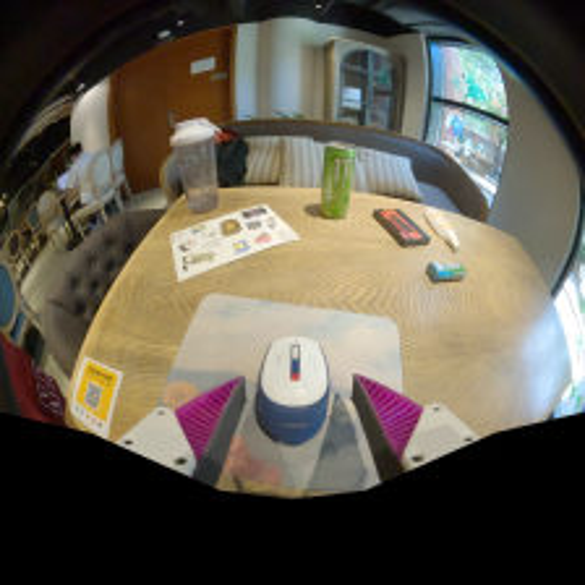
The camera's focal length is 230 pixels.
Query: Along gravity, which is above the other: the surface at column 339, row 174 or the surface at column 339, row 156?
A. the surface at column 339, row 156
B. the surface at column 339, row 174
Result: A.
